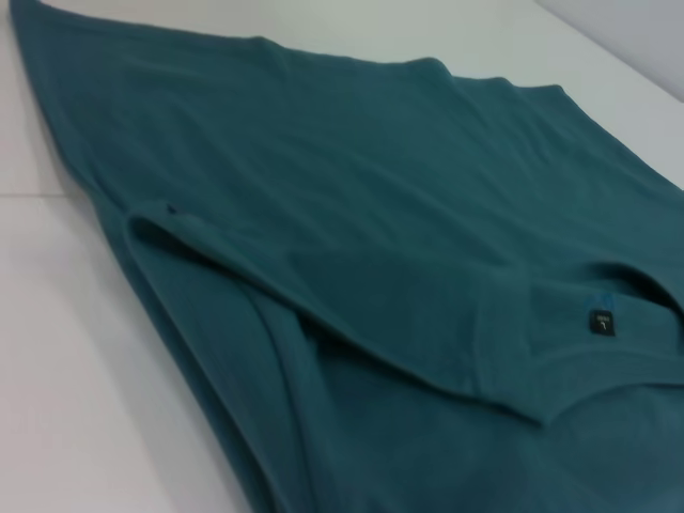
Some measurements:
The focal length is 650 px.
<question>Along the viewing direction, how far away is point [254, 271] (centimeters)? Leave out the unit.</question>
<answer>29.1</answer>
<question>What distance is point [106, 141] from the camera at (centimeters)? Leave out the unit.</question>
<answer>34.7</answer>
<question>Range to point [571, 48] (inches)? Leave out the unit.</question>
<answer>35.1</answer>
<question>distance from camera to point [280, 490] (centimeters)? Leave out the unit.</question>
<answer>21.7</answer>
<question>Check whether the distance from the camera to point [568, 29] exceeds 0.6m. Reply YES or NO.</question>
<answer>YES</answer>
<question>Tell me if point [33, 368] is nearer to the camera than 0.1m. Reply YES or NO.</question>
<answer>NO</answer>
